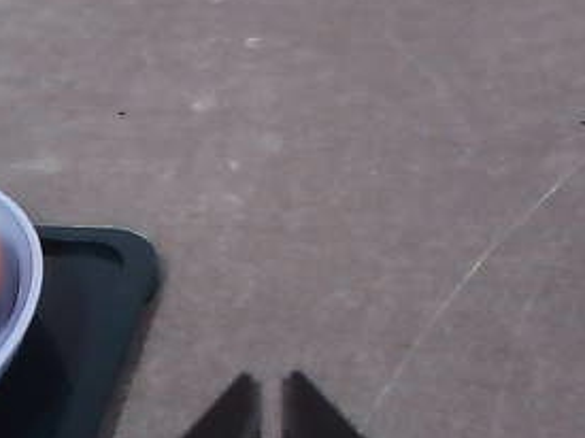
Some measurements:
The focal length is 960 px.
Using depth, how far is point (292, 28) from point (381, 373) (centimeters)? Number only.
29.2
I'm trying to tell which is farther from the camera, point (369, 419) or point (477, 37).
point (477, 37)
Let me know the depth of point (339, 73). (Unit: centimeters) Number only.
50.7
For my depth test, please say which of point (292, 28) and point (381, 373) is the farther object.
point (292, 28)
How far away from the viewer does point (58, 290) sit (centimeters)? Number only.
34.8
Tell me how far into the scene point (84, 279) sits, measured from the camera. (Unit: centimeters) Number only.
35.3
